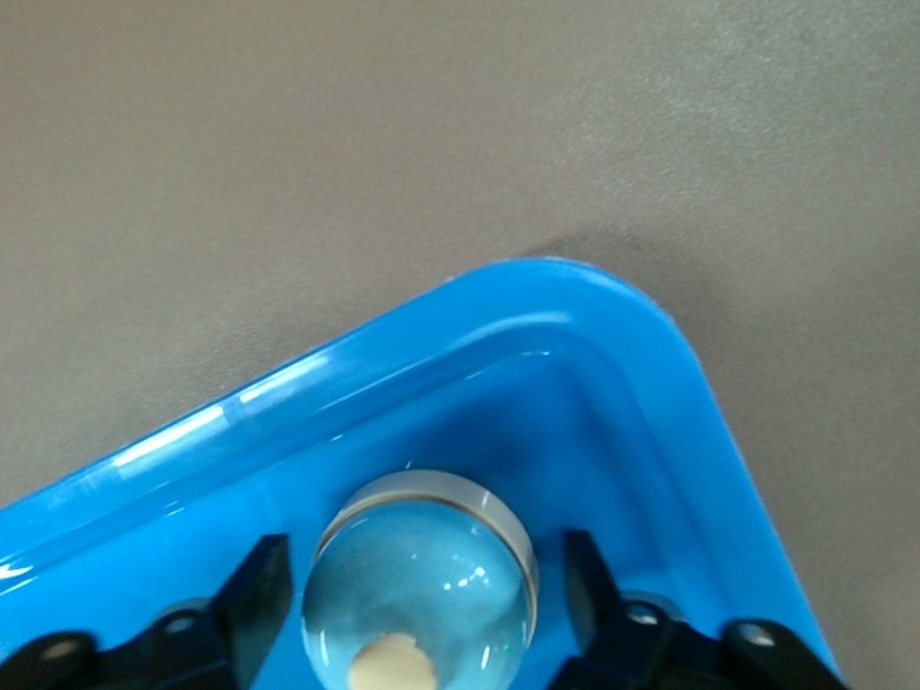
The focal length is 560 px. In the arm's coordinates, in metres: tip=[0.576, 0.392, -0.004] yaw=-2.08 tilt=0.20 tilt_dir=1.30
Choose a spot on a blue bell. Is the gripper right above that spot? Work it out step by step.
Blue bell: at (420, 584)
Going straight down, the gripper lands at: (426, 549)
Offset right in the image ~ 0.008 m
Offset up in the image ~ 0.014 m, after correcting for the viewing angle (in raw pixels, the point is below the landing spot)
Image right, in the arm's axes = (cos(yaw), sin(yaw)) = (cos(-2.08), sin(-2.08)) = (-0.487, -0.873)
Image up, in the arm's axes = (-sin(yaw), cos(yaw)) = (0.873, -0.487)
Move = offset right * image right + offset up * image up = 0.008 * (-0.487, -0.873) + 0.014 * (0.873, -0.487) = (0.008, -0.014) m
Goal = tip + move = (0.576, 0.392) + (0.008, -0.014) = (0.584, 0.378) m
Length of the move = sqrt(0.008**2 + (-0.014)**2) = 0.016 m
Lined up (within 0.02 m)? 0.016 < 0.02, so yes
